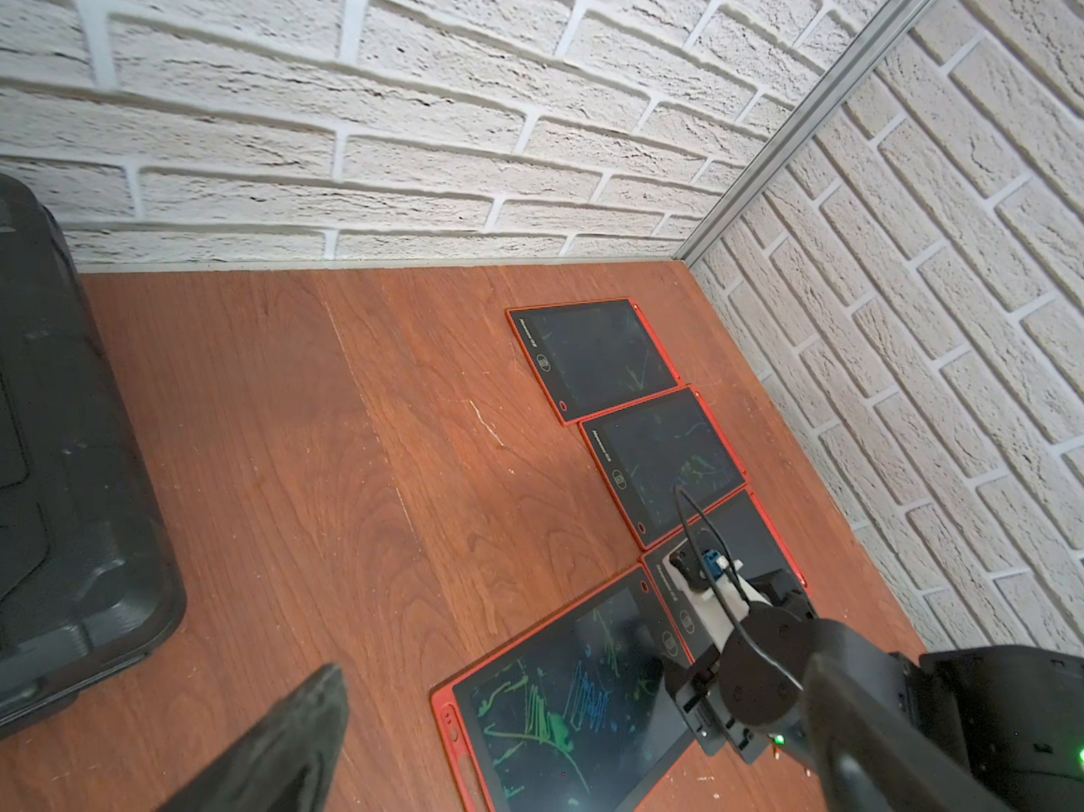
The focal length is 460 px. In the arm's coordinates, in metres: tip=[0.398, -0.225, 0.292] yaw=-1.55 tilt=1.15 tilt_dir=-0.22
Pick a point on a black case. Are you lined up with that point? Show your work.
Black case: pixel (54, 578)
Spot straight below the gripper: (371, 734)
Offset right in the image: about -0.157 m
Offset up in the image: about 0.048 m
Image right, in the arm's axes = (cos(yaw), sin(yaw)) = (cos(-1.55), sin(-1.55)) = (0.021, -1.000)
Image up, in the arm's axes = (-sin(yaw), cos(yaw)) = (1.000, 0.021)
Move = offset right * image right + offset up * image up = -0.157 * (0.021, -1.000) + 0.048 * (1.000, 0.021) = (0.045, 0.158) m
New position = tip + move = (0.398, -0.225) + (0.045, 0.158) = (0.443, -0.067) m
Distance to move = sqrt(0.045^2 + 0.158^2) = 0.164 m
Lined up (within 0.02 m)? 0.164 >= 0.02, so no
